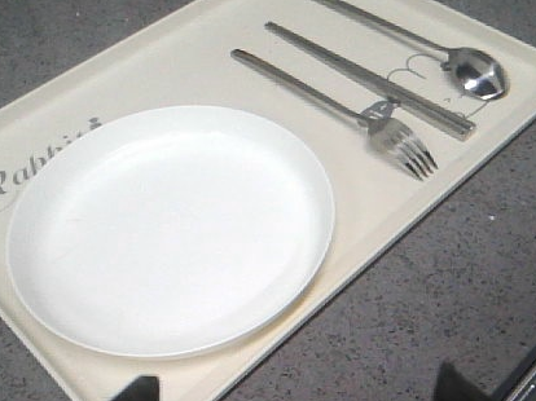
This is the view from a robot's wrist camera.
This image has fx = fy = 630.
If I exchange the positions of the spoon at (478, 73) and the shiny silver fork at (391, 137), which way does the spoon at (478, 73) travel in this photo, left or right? left
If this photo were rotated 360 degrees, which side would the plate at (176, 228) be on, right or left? left
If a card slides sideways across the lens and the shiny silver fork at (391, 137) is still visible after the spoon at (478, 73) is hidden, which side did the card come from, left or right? right
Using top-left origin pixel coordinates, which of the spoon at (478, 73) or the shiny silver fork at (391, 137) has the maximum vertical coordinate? the shiny silver fork
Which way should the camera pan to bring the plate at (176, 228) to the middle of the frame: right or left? left
